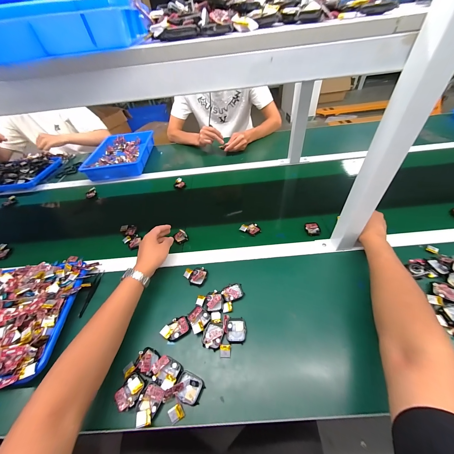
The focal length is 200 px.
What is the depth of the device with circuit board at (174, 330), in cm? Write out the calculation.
Endpoints: (163, 338), (187, 319)
Real size ≈ 6.1 cm
Apparent size = sqrt((187 - 163)^2 + (338 - 319)^2) = 31 px
Depth = focal length * real size / apparent size = 200 * 6.1 / 31 = 39.4 cm
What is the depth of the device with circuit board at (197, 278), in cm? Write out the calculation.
Endpoints: (183, 275), (207, 275)
Real size ≈ 5.9 cm
Apparent size = 207 - 183 = 24 px
Depth = focal length * real size / apparent size = 200 * 5.9 / 24 = 49.2 cm
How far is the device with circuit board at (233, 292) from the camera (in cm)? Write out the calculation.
Endpoints: (222, 296), (242, 289)
Real size ≈ 4.7 cm
Apparent size = sqrt((242 - 222)^2 + (296 - 289)^2) = 21 px
Depth = focal length * real size / apparent size = 200 * 4.7 / 21 = 44.8 cm
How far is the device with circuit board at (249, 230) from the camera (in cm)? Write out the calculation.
Endpoints: (239, 231), (260, 228)
Real size ≈ 6.0 cm
Apparent size = sqrt((260 - 239)^2 + (231 - 228)^2) = 21 px
Depth = focal length * real size / apparent size = 200 * 6.0 / 21 = 57.1 cm
